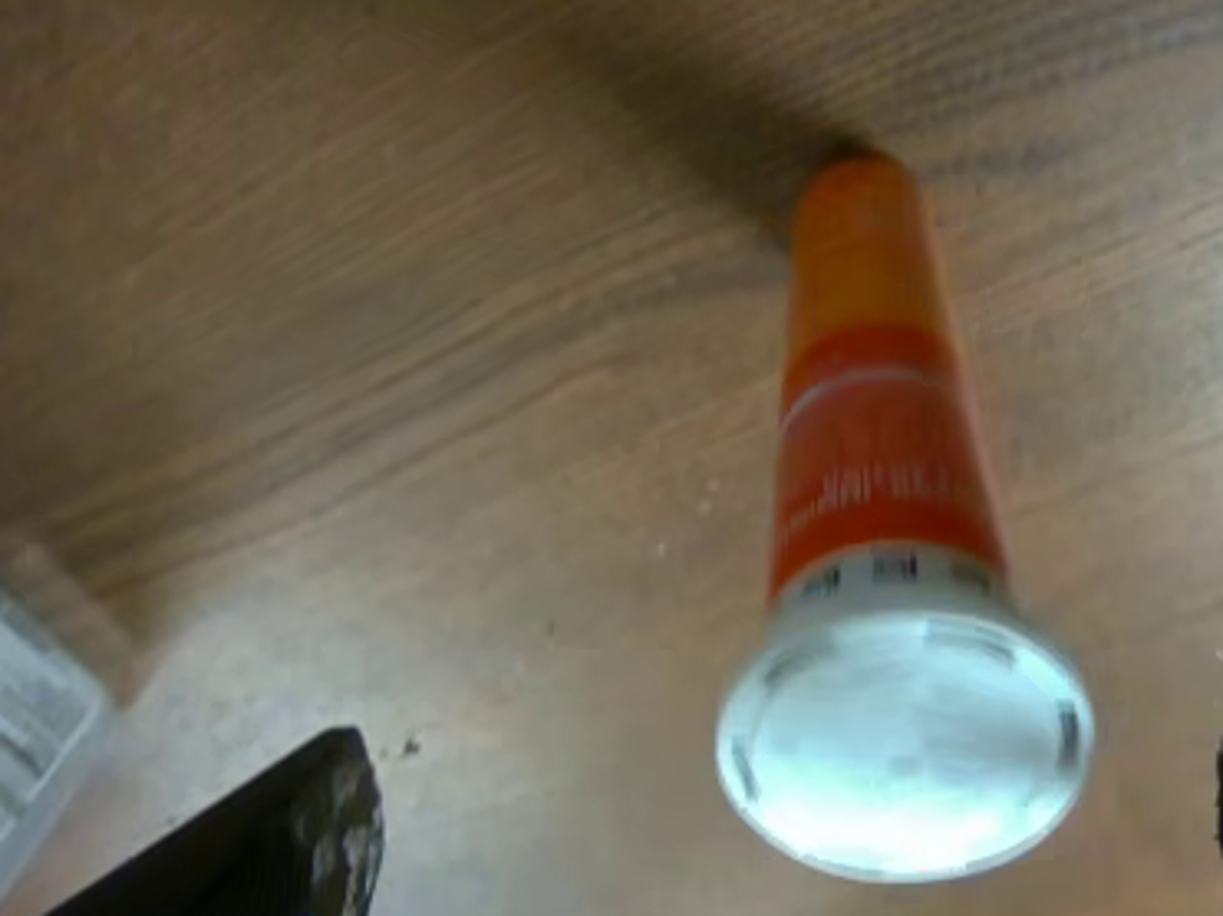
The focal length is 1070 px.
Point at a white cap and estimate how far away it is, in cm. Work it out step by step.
Position in the image: (908, 716)
Opposite edges: (720, 738), (1089, 738)
Span in the image = 1089 - 720 = 369 px
Real span ≈ 3.2 cm
Distance = focal length × real span / span in the image = 1070 × 3.2 / 369 = 9.3 cm
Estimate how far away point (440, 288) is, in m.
0.226
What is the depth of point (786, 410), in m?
0.140
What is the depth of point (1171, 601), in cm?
25.7
